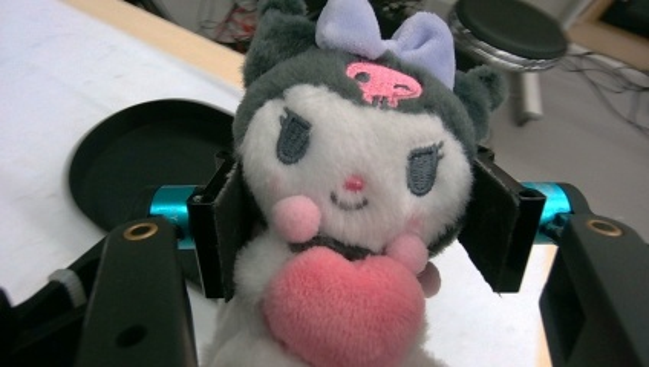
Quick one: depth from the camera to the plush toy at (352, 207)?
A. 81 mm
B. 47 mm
A
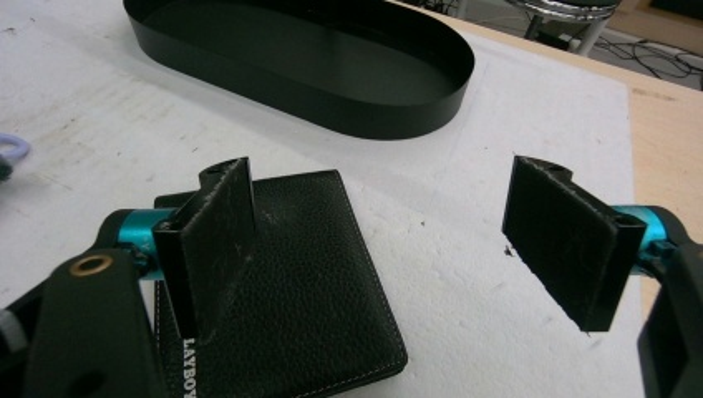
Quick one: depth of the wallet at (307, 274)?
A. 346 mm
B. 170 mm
B
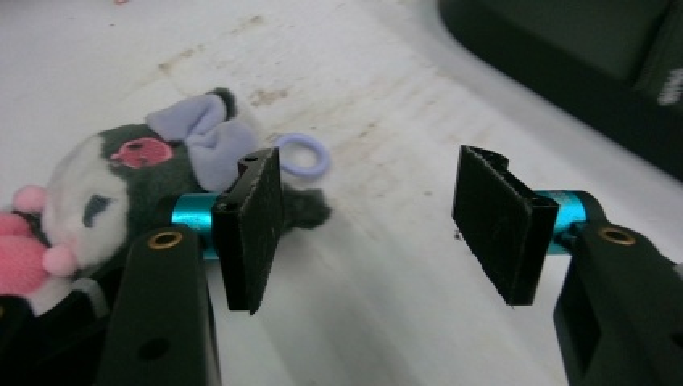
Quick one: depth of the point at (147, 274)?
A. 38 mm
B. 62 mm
B
